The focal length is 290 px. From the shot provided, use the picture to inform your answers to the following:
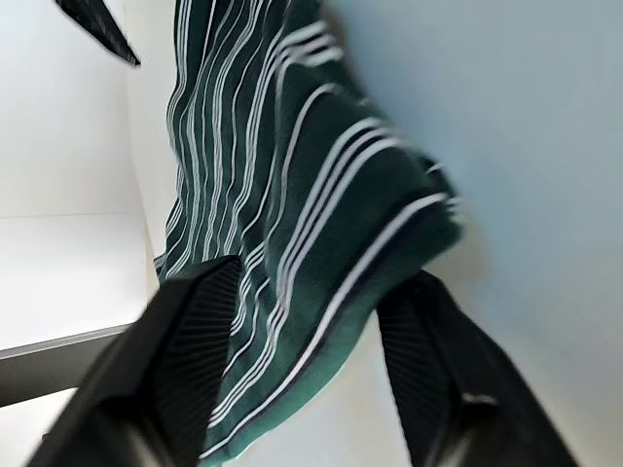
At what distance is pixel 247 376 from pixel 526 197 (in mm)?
160

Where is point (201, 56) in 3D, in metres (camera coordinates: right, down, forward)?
(-0.074, -0.128, 0.196)

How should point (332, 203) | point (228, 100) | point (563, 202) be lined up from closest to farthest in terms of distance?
point (563, 202), point (332, 203), point (228, 100)

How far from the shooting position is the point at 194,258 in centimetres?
26.5

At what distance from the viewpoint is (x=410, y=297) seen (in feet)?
0.23

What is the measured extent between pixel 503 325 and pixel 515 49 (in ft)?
0.21

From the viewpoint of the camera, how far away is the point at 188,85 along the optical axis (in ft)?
0.71

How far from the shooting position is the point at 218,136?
18.5 cm

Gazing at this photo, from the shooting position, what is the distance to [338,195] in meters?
0.08

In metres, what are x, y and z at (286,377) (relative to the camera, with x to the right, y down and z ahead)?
(-0.011, 0.055, 0.126)

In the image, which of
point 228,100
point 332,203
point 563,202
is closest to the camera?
point 563,202

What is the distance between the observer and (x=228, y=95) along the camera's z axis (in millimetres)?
164

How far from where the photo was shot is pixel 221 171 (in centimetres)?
19.1

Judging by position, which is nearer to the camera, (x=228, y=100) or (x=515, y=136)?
(x=515, y=136)

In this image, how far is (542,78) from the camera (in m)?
0.06

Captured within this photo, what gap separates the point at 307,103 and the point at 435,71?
3.7cm

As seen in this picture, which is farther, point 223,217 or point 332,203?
point 223,217

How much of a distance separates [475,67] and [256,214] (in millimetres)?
111

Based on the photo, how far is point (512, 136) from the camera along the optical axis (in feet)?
0.22

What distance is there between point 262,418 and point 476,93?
0.17 m

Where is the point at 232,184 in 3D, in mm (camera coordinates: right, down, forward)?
(-49, -40, 180)

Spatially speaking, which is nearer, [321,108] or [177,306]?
[177,306]
